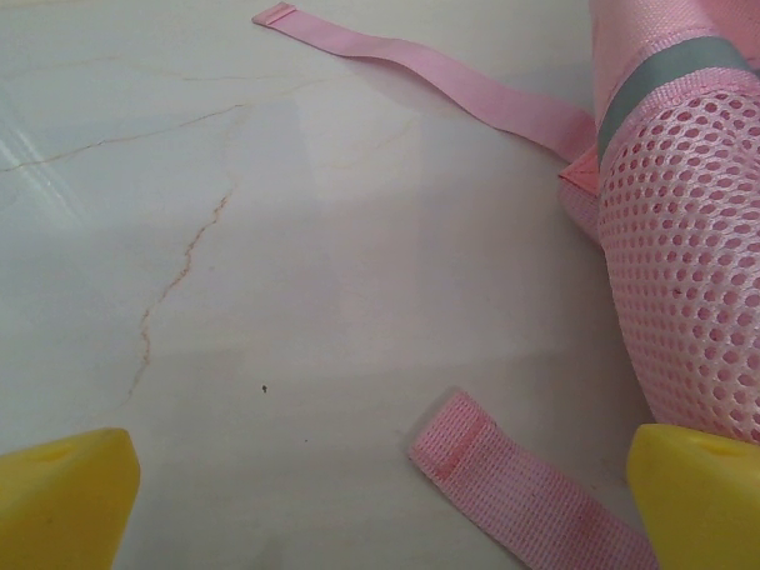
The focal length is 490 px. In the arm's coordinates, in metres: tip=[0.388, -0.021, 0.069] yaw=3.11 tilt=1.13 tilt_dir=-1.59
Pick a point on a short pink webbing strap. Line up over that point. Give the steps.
Short pink webbing strap: at (523, 489)
Spot straight below the gripper: (391, 519)
Gap right in the picture ≈ 0.038 m
Gap up in the picture ≈ 0.006 m
Picture right, in the arm's axes = (cos(yaw), sin(yaw)) = (cos(3.11), sin(3.11)) = (-1.000, 0.032)
Picture up, in the arm's axes = (-sin(yaw), cos(yaw)) = (-0.032, -1.000)
Move = gap right * picture right + gap up * picture up = 0.038 * (-1.000, 0.032) + 0.006 * (-0.032, -1.000) = (-0.038, -0.005) m
New position = tip + move = (0.388, -0.021) + (-0.038, -0.005) = (0.350, -0.026) m
Length of the move = sqrt((-0.038)^2 + (-0.005)^2) = 0.038 m
Lined up already (within 0.02 m)? 0.038 >= 0.02, so no
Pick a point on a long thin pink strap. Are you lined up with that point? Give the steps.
Long thin pink strap: at (436, 76)
Spot straight below the gripper: (391, 519)
Gap right in the picture ≈ 0.030 m
Gap up in the picture ≈ 0.211 m
Picture right, in the arm's axes = (cos(yaw), sin(yaw)) = (cos(3.11), sin(3.11)) = (-1.000, 0.032)
Picture up, in the arm's axes = (-sin(yaw), cos(yaw)) = (-0.032, -1.000)
Move = gap right * picture right + gap up * picture up = 0.030 * (-1.000, 0.032) + 0.211 * (-0.032, -1.000) = (-0.037, -0.210) m
New position = tip + move = (0.388, -0.021) + (-0.037, -0.210) = (0.351, -0.231) m
Length of the move = sqrt((-0.037)^2 + (-0.210)^2) = 0.213 m
Lined up (within 0.02 m)? 0.213 >= 0.02, so no
